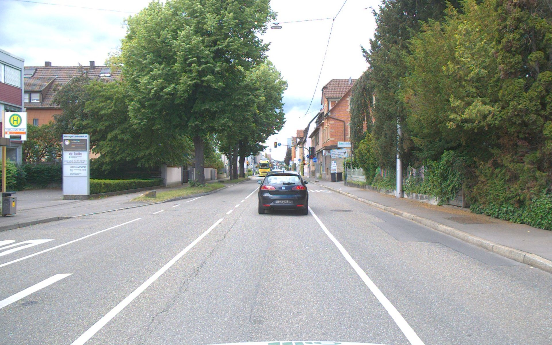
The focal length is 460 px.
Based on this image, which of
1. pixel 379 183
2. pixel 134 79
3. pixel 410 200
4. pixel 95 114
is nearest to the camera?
pixel 410 200

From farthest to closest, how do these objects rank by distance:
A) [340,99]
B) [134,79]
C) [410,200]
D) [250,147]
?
1. [250,147]
2. [340,99]
3. [134,79]
4. [410,200]

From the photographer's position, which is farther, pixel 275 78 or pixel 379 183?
pixel 275 78

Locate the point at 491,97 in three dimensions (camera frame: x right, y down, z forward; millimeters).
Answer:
(5214, -1715, 11487)

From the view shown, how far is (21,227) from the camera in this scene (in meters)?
13.9

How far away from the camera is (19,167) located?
39.3m

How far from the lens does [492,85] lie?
11.1 metres

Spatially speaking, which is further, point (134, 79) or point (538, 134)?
point (134, 79)

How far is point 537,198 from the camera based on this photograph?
11054 mm

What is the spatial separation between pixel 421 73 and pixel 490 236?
15.6 ft

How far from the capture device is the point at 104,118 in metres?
37.4

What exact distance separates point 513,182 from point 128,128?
30.0 metres

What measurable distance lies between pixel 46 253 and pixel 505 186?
11.3 m

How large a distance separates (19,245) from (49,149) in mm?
34513

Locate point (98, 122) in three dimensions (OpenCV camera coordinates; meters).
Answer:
(-14.50, -3.57, 37.00)

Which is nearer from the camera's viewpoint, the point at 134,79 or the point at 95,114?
the point at 134,79

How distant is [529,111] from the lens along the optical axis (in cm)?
1041

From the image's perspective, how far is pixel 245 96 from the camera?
110 ft

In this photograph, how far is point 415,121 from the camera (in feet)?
46.3

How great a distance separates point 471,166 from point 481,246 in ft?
22.7

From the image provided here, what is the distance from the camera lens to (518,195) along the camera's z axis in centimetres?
1204

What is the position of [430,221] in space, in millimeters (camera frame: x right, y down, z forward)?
(4254, 1393, 13183)

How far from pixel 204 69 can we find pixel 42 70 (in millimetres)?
36531
